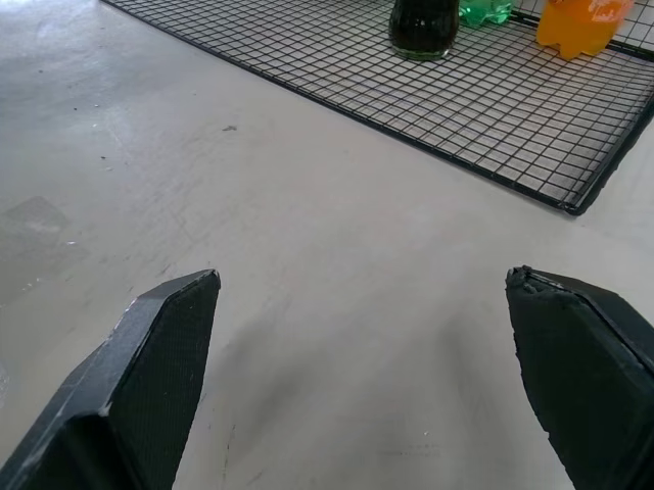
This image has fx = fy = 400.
how much behind point (310, 186) is point (265, 115)
[cm] A rough figure will do.
5 centimeters.

From where this photo was taken, how far away is point (240, 57), in cm? A rough figure will do.
32 centimeters.

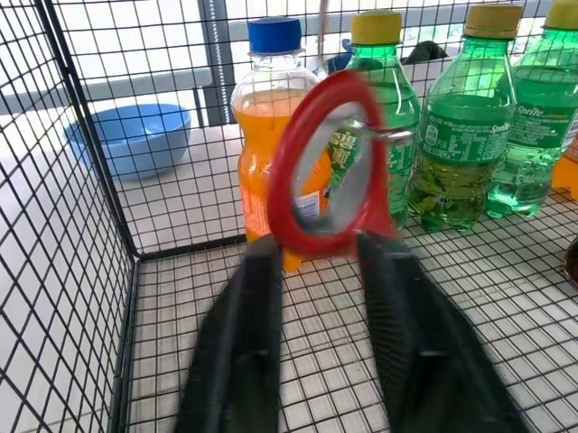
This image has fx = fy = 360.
From where this photo was taken, how far away is point (569, 137), in cm? A rough figure will do.
26 centimeters.

